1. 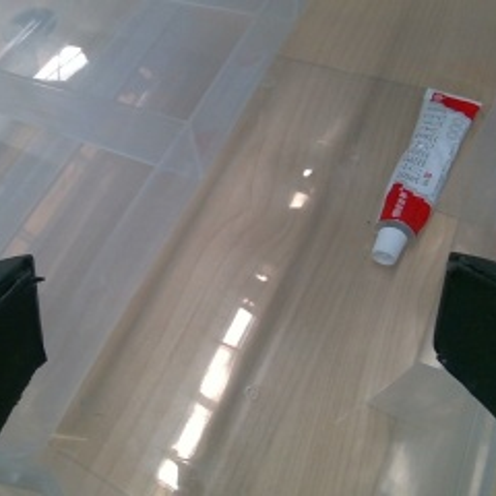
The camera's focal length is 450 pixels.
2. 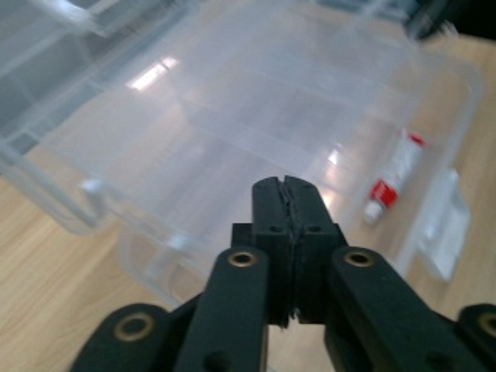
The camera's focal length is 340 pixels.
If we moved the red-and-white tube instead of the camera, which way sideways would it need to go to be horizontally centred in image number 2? left
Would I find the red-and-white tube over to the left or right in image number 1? right
